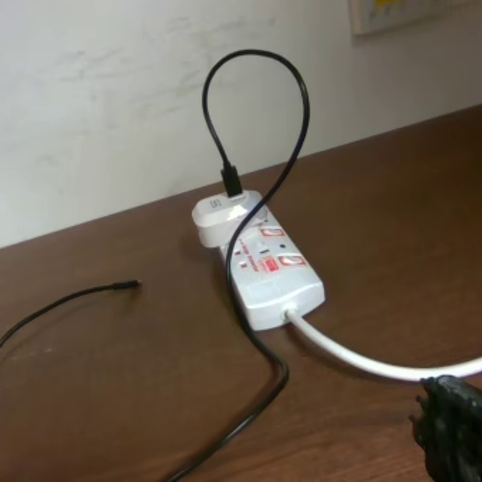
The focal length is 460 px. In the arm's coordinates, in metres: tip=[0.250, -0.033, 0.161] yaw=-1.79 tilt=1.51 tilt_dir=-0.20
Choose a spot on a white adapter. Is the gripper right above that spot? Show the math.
White adapter: at (275, 277)
Where the gripper would land: below the picture
Gap right in the picture: about 0.018 m
Gap up in the picture: about 0.242 m
Picture right, in the arm's axes = (cos(yaw), sin(yaw)) = (cos(-1.79), sin(-1.79)) = (-0.217, -0.976)
Picture up, in the arm's axes = (-sin(yaw), cos(yaw)) = (0.976, -0.217)
Move = gap right * picture right + gap up * picture up = 0.018 * (-0.217, -0.976) + 0.242 * (0.976, -0.217) = (0.232, -0.070) m
Goal = tip + move = (0.250, -0.033) + (0.232, -0.070) = (0.482, -0.103) m
Distance to move = sqrt(0.232^2 + (-0.070)^2) = 0.242 m
Lined up (within 0.02 m)? 0.242 >= 0.02, so no
